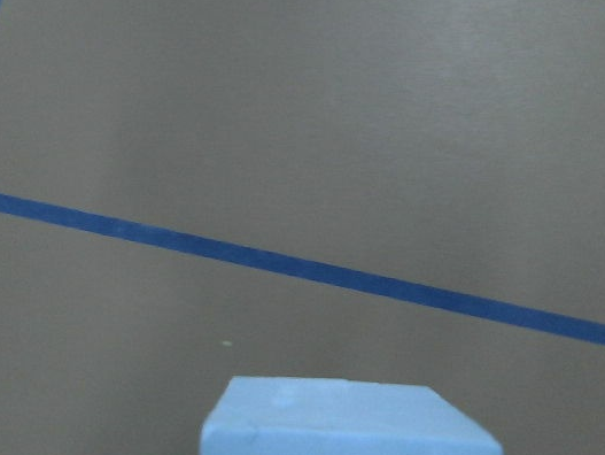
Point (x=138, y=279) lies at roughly 10.7 inches from the camera.
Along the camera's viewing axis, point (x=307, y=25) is 11.1 inches out.
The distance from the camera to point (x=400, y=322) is 10.6 inches.
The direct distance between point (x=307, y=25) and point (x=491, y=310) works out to 7.0 inches.
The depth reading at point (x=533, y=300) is 10.6 inches.
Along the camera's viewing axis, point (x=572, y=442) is 10.3 inches out.
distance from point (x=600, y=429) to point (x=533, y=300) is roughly 2.7 inches
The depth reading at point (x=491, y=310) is 10.6 inches.
